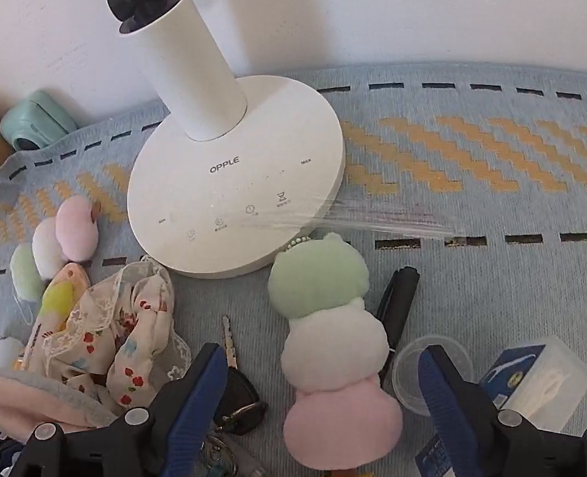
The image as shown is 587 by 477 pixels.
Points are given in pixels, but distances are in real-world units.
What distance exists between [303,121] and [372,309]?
0.123m

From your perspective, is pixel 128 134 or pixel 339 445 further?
pixel 128 134

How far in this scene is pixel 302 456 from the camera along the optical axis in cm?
11.7

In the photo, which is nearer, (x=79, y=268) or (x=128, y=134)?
(x=79, y=268)

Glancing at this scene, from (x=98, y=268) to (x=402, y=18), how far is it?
0.936 ft

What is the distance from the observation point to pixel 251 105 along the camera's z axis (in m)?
0.224

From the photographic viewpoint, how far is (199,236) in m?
0.194

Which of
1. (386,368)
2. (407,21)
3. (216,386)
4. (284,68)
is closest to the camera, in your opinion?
(216,386)

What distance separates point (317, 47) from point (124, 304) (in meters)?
0.221

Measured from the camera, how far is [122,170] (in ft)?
0.851

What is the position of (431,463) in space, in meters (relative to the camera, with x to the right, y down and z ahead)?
(0.055, 0.091, 0.106)

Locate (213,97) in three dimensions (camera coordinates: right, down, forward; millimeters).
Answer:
(-51, -89, 195)

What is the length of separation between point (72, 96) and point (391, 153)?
0.981 feet

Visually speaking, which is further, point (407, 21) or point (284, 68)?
point (284, 68)

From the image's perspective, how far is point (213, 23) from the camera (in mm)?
205

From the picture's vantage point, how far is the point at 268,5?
0.192 metres

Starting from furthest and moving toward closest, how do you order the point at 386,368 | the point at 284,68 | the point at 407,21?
the point at 284,68
the point at 407,21
the point at 386,368

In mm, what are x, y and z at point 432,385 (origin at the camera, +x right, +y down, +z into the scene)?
(42, 45, 90)

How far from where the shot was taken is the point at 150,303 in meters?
0.180

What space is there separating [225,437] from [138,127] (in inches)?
10.26

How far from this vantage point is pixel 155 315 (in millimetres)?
177

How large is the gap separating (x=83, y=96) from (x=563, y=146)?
1.337ft

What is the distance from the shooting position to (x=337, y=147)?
0.636 feet
